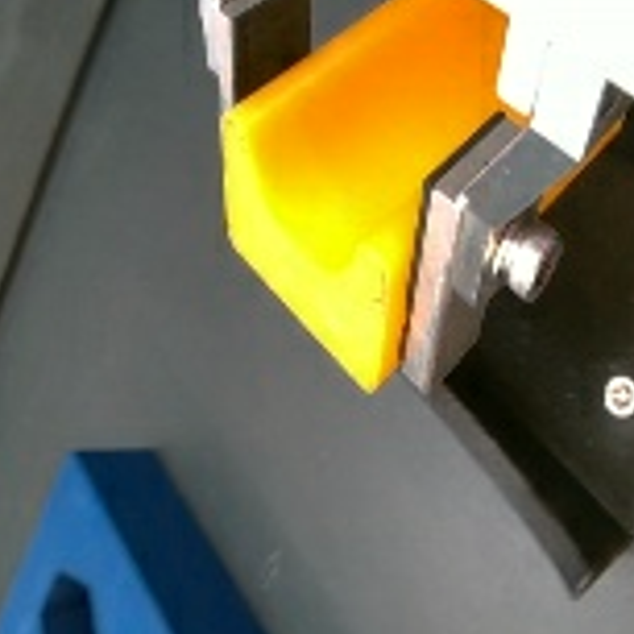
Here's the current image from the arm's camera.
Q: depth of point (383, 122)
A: ~15.9 cm.
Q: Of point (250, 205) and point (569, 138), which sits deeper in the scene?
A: Point (250, 205).
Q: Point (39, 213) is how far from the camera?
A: ~39.4 cm.
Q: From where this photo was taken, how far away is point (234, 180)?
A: ~14.8 cm.
